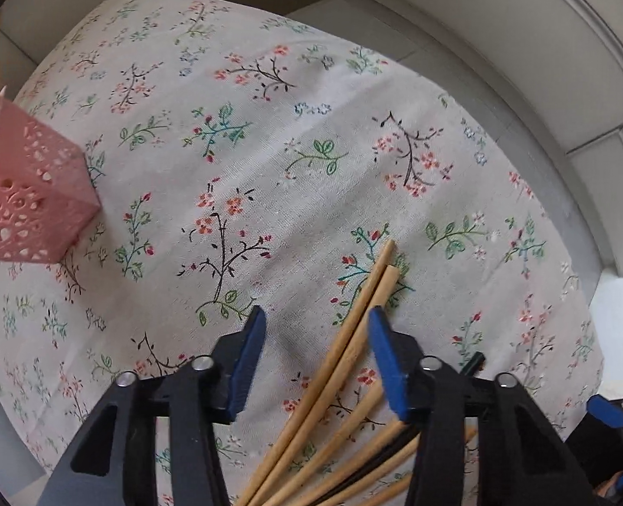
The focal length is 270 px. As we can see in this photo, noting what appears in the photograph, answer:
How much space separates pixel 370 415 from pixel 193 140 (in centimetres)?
19.4

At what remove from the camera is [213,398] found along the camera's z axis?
0.068 meters

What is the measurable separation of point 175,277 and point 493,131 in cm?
67.4

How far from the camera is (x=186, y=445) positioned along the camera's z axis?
0.045 metres

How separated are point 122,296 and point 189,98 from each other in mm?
137

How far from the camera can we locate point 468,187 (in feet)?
0.451

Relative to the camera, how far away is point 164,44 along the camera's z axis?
14.7 cm

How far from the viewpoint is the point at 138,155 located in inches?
5.59

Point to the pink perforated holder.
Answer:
(28, 198)

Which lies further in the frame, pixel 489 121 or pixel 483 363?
pixel 489 121

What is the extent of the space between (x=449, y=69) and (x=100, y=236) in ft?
2.439

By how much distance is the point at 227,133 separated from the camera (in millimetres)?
143

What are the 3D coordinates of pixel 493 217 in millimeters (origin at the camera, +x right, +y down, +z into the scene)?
(112, -21, 136)

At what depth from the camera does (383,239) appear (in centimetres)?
13.7

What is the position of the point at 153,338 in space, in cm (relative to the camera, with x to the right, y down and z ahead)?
(-9.4, 5.1, 13.4)

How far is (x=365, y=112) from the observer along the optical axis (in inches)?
5.61

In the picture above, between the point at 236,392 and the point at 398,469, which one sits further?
the point at 398,469

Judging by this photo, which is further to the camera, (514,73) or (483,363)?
(514,73)
